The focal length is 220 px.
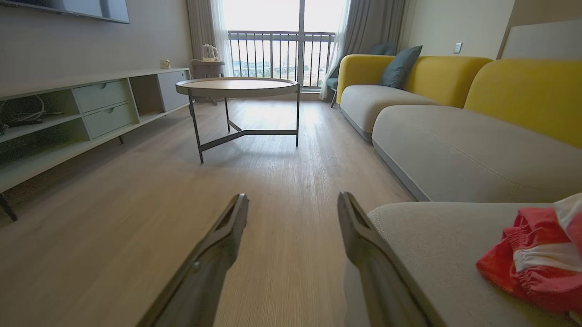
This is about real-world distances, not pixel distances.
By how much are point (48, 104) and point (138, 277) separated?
3.759ft

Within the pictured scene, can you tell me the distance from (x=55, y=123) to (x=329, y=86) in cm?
280.0

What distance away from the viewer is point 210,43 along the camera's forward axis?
3001mm

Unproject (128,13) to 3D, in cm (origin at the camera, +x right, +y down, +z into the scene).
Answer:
(-139.2, -127.6, 186.7)

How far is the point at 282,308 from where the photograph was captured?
0.592 m

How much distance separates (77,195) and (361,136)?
1.849 metres

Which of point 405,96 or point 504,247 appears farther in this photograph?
point 405,96

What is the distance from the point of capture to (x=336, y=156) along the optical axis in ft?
4.868

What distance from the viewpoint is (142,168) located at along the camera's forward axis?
4.379 ft

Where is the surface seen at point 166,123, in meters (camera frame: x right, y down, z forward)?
(-1.234, -0.378, 2.214)

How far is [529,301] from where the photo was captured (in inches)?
8.96

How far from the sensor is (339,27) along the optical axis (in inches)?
119.06

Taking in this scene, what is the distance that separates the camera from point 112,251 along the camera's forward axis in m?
0.764

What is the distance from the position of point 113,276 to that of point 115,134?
40.97 inches

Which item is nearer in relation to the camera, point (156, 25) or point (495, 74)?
point (495, 74)

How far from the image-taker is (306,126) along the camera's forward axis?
6.928ft

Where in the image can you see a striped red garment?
(532, 259)

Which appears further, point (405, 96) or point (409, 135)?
point (405, 96)
